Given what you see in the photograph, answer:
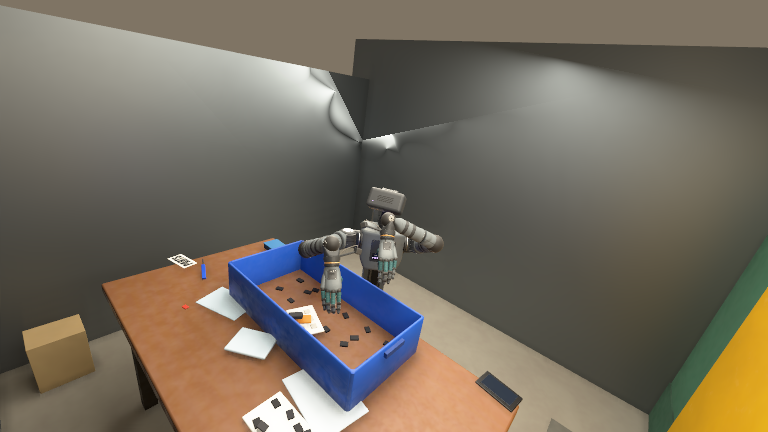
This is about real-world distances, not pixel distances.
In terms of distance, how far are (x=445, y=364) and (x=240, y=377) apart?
2.480ft

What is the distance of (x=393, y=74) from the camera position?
113.05 inches

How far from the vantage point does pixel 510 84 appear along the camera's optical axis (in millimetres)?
2249

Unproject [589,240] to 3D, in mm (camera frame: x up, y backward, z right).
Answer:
(-167, -2118, 1398)

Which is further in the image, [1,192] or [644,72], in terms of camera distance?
[644,72]

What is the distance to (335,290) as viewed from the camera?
112.7 cm

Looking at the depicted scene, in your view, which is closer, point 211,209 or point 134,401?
point 134,401

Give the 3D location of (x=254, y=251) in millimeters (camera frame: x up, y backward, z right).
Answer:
(-208, -1826, -759)

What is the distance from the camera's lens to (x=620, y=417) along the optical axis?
204.1cm

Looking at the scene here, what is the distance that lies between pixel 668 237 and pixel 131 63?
10.582 feet

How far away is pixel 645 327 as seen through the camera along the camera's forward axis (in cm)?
200.9

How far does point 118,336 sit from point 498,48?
3287 millimetres

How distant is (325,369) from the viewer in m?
1.019

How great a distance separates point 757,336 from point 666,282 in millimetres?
686

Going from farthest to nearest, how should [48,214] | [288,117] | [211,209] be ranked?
[288,117]
[211,209]
[48,214]

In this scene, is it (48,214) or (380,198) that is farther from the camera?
(48,214)

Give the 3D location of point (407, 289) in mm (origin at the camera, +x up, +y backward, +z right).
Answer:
(-722, -3057, 231)

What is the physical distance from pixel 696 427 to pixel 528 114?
1897 millimetres

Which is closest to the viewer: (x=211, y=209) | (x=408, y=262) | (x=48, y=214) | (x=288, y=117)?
(x=48, y=214)

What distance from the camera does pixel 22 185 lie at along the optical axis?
5.089 feet

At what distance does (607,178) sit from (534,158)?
0.461 meters

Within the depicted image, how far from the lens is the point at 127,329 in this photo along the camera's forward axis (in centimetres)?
117.7

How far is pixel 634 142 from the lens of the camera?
1.870 metres
